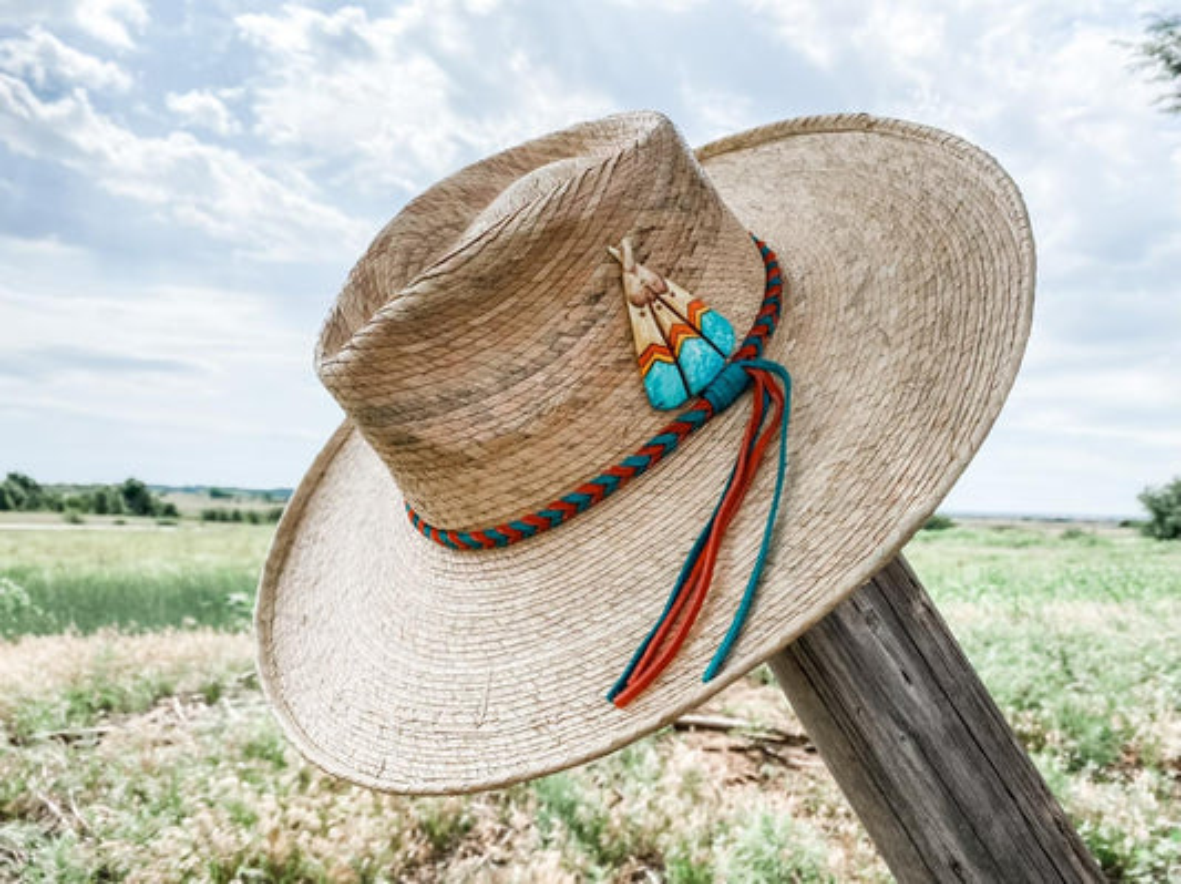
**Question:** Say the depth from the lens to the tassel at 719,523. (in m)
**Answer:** Roughly 0.467 metres.

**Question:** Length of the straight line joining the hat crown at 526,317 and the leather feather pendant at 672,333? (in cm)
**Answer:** Just about 6.0 centimetres.

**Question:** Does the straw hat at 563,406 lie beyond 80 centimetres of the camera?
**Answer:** no

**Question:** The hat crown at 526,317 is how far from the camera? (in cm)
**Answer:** The camera is 49.2 centimetres from the hat crown at 526,317.

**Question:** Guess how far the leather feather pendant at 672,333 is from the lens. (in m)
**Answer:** Somewhere near 0.489 metres.

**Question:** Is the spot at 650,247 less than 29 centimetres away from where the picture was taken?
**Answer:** no

